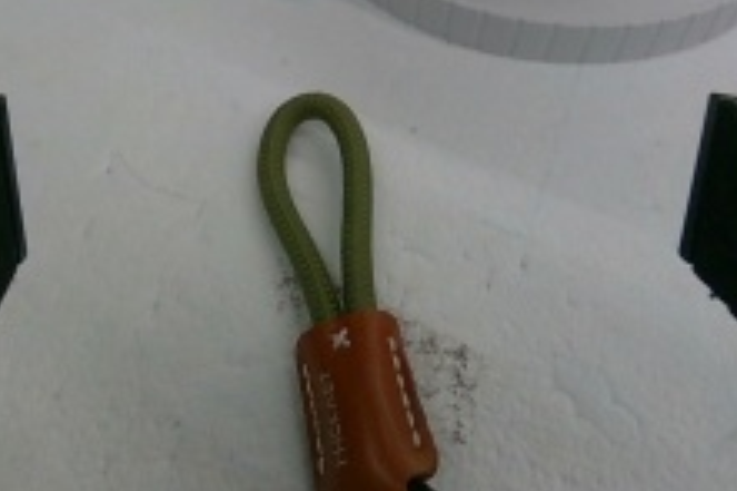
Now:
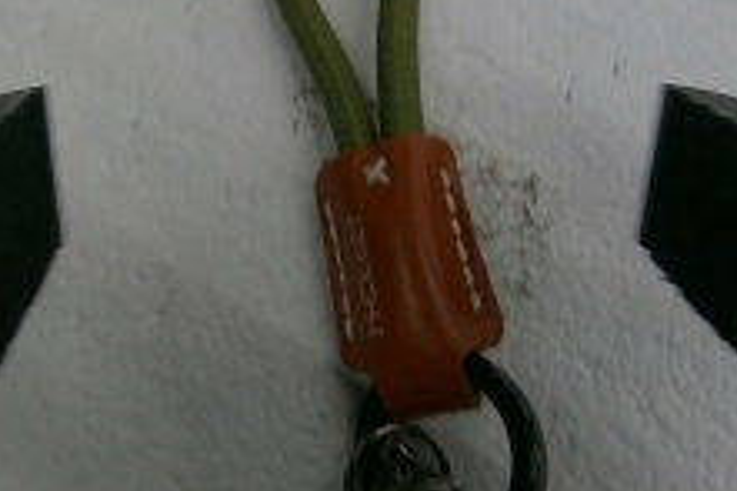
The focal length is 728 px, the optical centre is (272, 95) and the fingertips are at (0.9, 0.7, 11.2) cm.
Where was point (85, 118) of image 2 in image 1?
[117, 300]
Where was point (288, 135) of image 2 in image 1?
[274, 314]
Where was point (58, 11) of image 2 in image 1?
[98, 216]
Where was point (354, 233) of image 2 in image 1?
[324, 386]
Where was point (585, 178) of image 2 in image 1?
[502, 348]
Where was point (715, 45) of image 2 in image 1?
[596, 245]
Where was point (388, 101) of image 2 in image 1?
[350, 286]
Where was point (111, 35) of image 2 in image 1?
[140, 234]
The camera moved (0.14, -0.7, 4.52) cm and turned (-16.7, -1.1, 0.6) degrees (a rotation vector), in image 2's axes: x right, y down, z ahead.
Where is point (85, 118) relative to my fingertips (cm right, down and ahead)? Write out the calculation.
Match in image 1: (117, 300)
Lens distortion: small
Without the rotation = (117, 300) rotated by (16.7, 1.1, -0.6) degrees = (138, 84)
Disparity in x = 138 - 85 = 53 px
Pixels from centre = 138 - 272 = -134 px
Depth = (focal length * move right - pixels from centre * move ahead) / disparity = (728 * 0.14 - (-134) * 4.52) / 53 = (101.92 - (-605.68)) / 53 = 707.6 / 53 = 13.4 cm
Right of the camera = (x - centre x) * depth / focal length = (85 - 272) * 13.4 / 728 = -3.4 cm
Down from the camera = (y - centre y) * depth / focal length = (118 - 95) * 13.4 / 728 = 0.4 cm
Offset = (right, down, depth) - fingertips = (-3.4, 0.4, 13.4) - (0.9, 0.7, 11.2) = (-4.3, -0.3, 2.2) cm
Would the fingertips close on that exact spot? no
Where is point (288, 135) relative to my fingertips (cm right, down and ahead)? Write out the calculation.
Match in image 1: (274, 314)
Lens distortion: small
Without the rotation = (274, 314) rotated by (16.7, 1.1, -0.6) degrees = (289, 95)
Disparity in y = 95 - 135 = -40 px
Pixels from centre = 95 - 95 = 0 px
Depth = (focal length * move down - pixels from centre * move ahead) / disparity = (728 * (-0.7) - 0 * 4.52) / (-40) = (-509.6 - 0) / (-40) = -509.6 / (-40) = 12.7 cm
Right of the camera = (x - centre x) * depth / focal length = (288 - 272) * 12.7 / 728 = 0.3 cm
Down from the camera = (y - centre y) * depth / focal length = (135 - 95) * 12.7 / 728 = 0.7 cm
Offset = (right, down, depth) - fingertips = (0.3, 0.7, 12.7) - (0.9, 0.7, 11.2) = (-0.6, 0.0, 1.5) cm
Would the fingertips close on that exact spot? maybe
